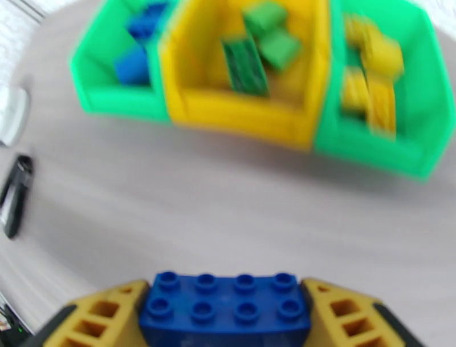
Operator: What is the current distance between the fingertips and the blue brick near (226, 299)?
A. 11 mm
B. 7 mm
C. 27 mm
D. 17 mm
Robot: C.
